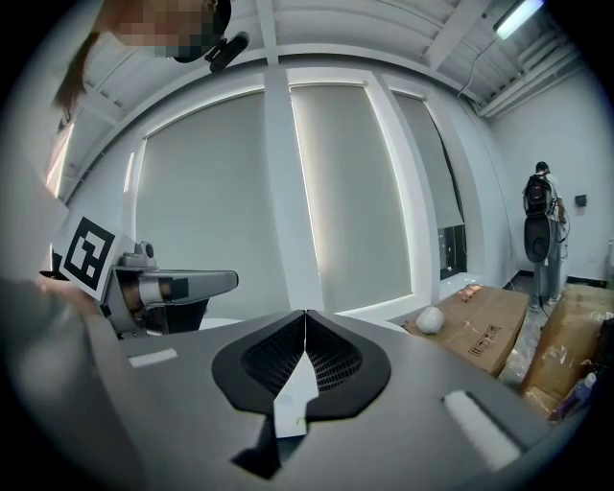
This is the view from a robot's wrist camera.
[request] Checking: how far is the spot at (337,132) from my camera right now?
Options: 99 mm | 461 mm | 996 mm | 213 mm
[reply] 996 mm
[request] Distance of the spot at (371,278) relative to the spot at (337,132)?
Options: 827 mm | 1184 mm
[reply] 1184 mm
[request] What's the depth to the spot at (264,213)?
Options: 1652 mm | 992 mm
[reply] 992 mm
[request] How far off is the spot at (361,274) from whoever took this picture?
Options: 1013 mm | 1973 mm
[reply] 1013 mm
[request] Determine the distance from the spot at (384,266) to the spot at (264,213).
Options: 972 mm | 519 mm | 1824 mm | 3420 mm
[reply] 972 mm
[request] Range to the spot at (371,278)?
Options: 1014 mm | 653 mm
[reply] 1014 mm
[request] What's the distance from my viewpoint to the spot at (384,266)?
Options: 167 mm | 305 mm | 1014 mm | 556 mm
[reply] 1014 mm
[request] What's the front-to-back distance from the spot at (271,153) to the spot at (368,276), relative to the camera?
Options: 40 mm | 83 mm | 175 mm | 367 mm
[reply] 175 mm
